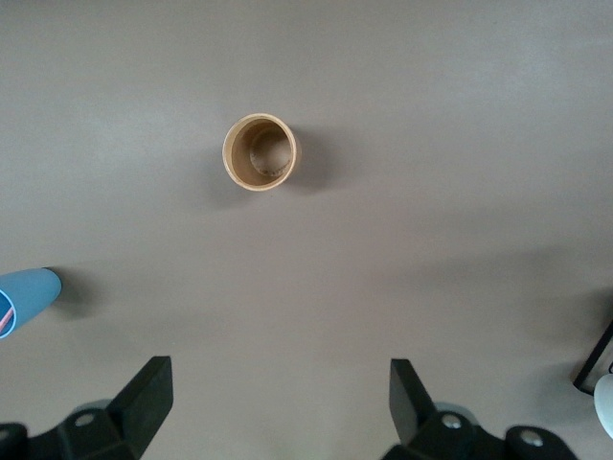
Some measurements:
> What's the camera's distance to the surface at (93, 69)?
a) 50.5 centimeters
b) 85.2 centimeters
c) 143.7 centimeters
a
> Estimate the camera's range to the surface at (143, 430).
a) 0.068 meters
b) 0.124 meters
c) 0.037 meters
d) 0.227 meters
b
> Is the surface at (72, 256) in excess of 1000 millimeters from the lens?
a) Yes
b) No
b
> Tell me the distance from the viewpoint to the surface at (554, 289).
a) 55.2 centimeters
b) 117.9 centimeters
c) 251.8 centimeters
a
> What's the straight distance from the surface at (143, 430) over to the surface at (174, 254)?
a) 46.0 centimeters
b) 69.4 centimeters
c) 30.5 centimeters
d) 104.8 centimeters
a
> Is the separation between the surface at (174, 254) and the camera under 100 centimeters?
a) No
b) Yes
b
